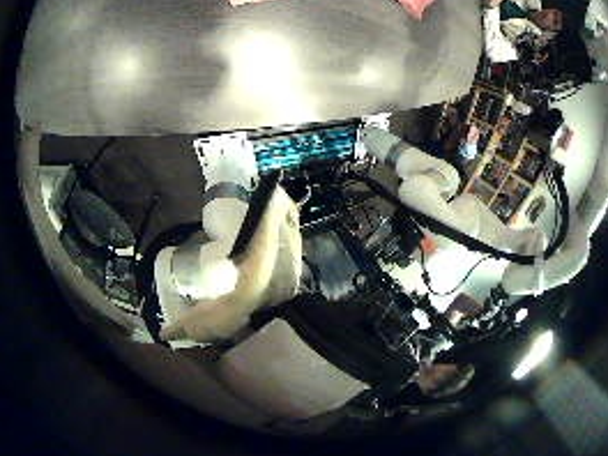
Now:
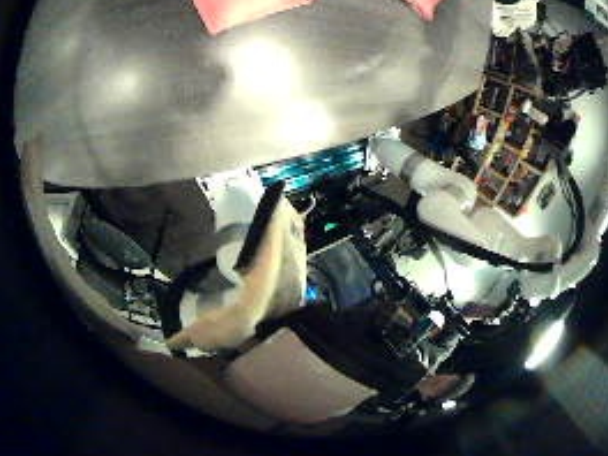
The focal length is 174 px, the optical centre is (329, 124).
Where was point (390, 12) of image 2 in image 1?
[383, 9]
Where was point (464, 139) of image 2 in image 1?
[454, 147]
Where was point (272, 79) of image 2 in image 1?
[276, 52]
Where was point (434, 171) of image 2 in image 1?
[416, 156]
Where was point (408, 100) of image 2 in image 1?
[396, 89]
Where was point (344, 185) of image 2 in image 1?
[331, 167]
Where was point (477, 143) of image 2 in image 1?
[468, 152]
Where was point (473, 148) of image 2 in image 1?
[464, 157]
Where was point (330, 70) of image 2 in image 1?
[326, 54]
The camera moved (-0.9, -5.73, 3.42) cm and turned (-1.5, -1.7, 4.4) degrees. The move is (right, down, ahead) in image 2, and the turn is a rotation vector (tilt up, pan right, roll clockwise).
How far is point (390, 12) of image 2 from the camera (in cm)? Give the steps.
Same point in image 1: (383, 9)
Lens distortion: too large to triangulate
Estimated depth ≈ 28.6 cm
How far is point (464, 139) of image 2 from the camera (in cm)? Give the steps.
Same point in image 1: (454, 147)
Lens distortion: too large to triangulate
Estimated depth ≈ 141.1 cm
